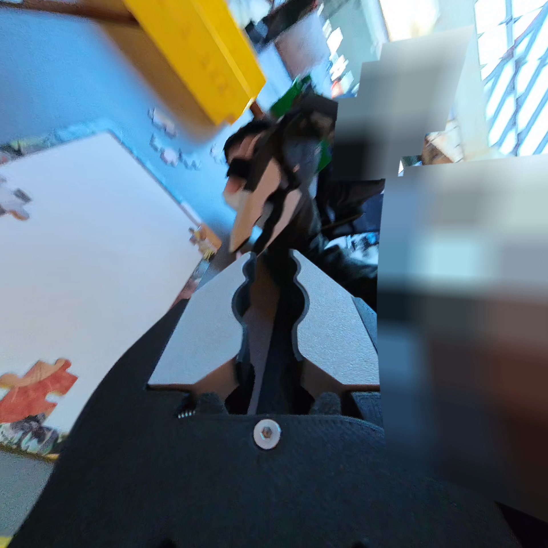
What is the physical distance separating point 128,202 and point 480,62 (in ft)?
24.260

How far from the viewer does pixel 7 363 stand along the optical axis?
0.162m

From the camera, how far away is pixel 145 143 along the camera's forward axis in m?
0.326

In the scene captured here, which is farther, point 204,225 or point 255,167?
point 204,225

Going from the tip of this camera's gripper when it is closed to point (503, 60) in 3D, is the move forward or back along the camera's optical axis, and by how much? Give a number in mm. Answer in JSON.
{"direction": "forward", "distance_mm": 4387}

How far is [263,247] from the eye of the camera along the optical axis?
0.269 meters

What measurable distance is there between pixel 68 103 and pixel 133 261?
0.617ft

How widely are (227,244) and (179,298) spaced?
147 millimetres

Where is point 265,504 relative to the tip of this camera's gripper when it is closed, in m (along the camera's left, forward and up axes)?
(0.001, -0.112, -0.055)

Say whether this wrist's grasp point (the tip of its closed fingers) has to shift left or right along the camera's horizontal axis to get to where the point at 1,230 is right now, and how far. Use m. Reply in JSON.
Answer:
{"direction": "left", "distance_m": 0.213}

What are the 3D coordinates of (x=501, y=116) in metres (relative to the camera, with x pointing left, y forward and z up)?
(-4.933, 4.983, 3.412)

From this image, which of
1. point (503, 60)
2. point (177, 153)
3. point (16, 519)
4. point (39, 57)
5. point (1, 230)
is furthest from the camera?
point (503, 60)

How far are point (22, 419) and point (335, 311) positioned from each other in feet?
0.751

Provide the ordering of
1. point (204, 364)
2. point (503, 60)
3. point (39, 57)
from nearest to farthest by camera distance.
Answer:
1. point (204, 364)
2. point (39, 57)
3. point (503, 60)

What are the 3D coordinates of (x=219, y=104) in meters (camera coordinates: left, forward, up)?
(0.111, 0.468, 0.346)

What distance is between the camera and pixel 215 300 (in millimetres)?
94

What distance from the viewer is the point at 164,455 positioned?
0.047 m

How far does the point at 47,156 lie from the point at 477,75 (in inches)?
293.42

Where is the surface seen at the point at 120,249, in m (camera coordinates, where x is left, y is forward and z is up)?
(0.168, 0.251, 0.027)

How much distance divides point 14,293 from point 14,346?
4.0 centimetres

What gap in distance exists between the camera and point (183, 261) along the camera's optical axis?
0.317 metres

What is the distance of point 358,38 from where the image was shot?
4.568 meters

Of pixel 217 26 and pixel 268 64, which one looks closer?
pixel 217 26

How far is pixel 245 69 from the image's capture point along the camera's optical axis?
1.874ft

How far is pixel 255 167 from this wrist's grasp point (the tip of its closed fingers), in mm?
111

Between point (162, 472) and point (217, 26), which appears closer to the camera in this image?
point (162, 472)

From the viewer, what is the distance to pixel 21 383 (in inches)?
6.48
